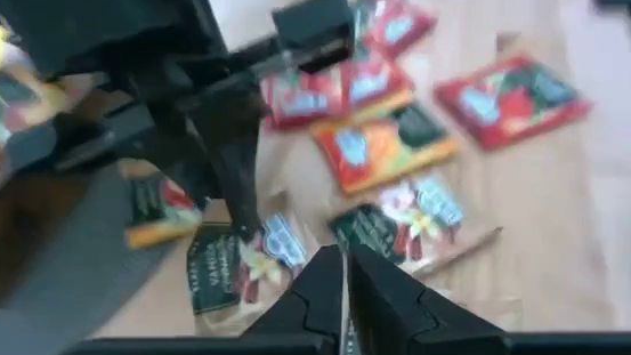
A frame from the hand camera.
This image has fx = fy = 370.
1. The point at (341, 32) or the point at (371, 107): which one is nearer the camera?
the point at (341, 32)
2. Where along the depth axis is the point at (289, 207), counting from the camera? (in millimeters)
219 mm
3. Distance of the point at (417, 287) relative to the point at (169, 31)? (in millimeters)
135 mm
4. Which is nearer in depth, the point at (169, 31) or the point at (417, 287)?
the point at (417, 287)
5. The point at (402, 281) and the point at (102, 201): which one is nearer to the camera?
the point at (402, 281)
6. how far between the point at (102, 201) and the point at (402, 281)
(in millimeters)
228 mm
